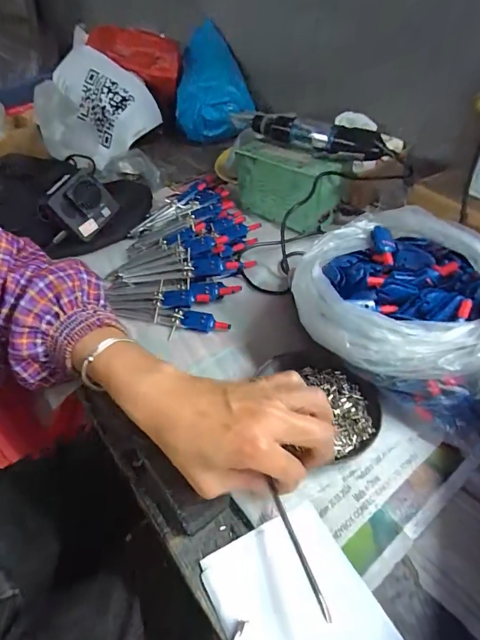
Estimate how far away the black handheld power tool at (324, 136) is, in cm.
56.3
